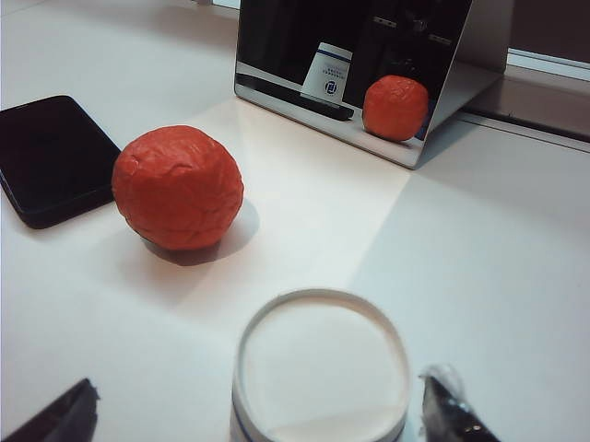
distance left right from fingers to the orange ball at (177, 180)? Left by 5.9 centimeters
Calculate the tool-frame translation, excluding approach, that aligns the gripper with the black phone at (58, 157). Left by 17.8 centimeters and down by 4.4 centimeters
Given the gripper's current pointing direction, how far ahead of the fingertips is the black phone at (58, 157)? 23.0 centimeters
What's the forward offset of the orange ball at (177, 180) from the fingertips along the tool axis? 13.7 centimeters
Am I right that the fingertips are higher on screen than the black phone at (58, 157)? No
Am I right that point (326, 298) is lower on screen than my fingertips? No
